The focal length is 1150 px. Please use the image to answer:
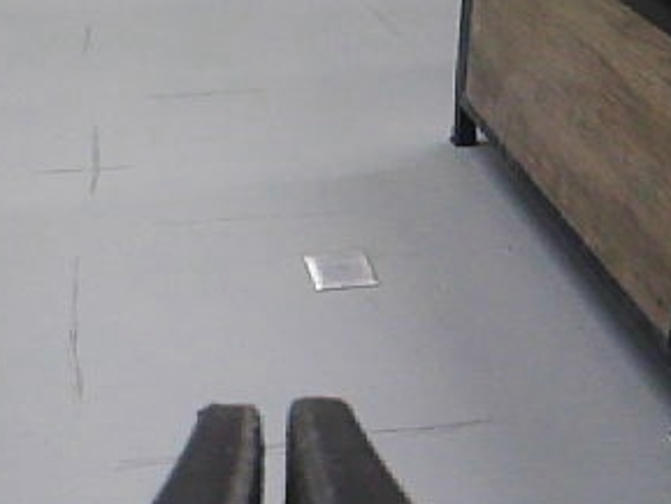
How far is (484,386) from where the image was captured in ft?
5.77

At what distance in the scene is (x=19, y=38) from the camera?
326.2 cm

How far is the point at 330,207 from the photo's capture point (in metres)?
2.29

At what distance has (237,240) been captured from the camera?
85.85 inches

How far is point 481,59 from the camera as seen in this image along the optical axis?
2.33 meters

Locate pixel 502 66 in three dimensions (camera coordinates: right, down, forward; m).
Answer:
(0.317, -0.356, 2.207)

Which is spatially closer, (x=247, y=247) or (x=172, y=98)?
(x=247, y=247)

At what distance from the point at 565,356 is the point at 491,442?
25.5 centimetres

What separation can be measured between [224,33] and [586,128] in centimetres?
166.8

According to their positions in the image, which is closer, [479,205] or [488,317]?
[488,317]

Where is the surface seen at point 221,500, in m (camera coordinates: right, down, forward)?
(-0.009, 0.020, 0.095)

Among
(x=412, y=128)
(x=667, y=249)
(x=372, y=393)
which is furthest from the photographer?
(x=412, y=128)

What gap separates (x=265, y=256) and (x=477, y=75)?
0.61 meters

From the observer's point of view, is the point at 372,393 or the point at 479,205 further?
the point at 479,205

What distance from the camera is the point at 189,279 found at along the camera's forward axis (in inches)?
80.75

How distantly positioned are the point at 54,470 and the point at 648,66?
99.1 cm

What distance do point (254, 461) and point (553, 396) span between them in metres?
1.67

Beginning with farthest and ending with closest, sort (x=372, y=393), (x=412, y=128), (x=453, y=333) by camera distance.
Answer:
(x=412, y=128) > (x=453, y=333) > (x=372, y=393)

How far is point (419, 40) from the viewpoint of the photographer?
3207 millimetres

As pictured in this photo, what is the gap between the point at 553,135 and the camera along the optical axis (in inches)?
78.20

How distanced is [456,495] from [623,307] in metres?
0.41

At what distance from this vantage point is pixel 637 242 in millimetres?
1709

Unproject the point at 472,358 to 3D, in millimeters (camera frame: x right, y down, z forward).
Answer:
(212, 167, 1827)
